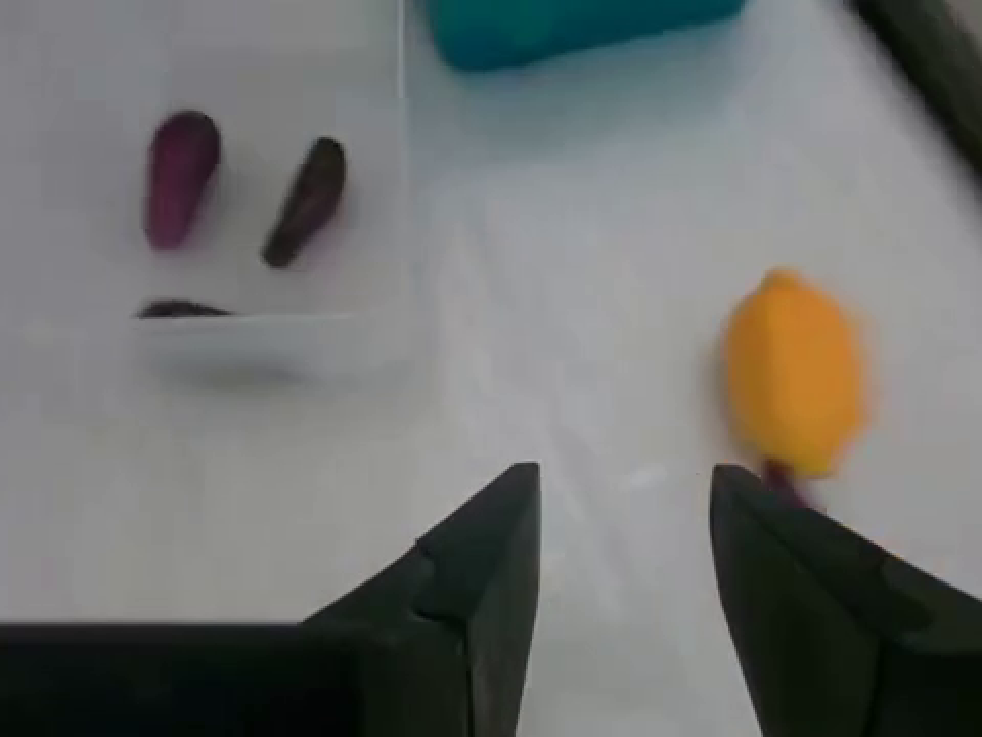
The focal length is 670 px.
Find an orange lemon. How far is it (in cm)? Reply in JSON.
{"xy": [792, 377], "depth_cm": 23.9}
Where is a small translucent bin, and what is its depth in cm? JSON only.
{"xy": [271, 308], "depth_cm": 27.2}
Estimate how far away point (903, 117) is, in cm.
33.9
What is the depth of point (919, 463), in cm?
27.7
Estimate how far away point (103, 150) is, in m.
0.289
